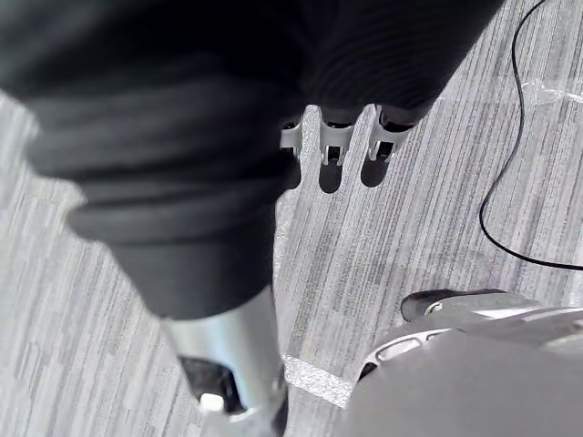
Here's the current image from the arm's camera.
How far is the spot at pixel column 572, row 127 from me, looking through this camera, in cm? About 49 cm
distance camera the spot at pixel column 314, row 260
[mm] About 616 mm
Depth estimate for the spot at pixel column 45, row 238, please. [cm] About 89 cm
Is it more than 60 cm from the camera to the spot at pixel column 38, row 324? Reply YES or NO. YES
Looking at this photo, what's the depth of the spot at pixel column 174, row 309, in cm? About 7 cm
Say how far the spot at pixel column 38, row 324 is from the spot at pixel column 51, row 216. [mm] About 341 mm
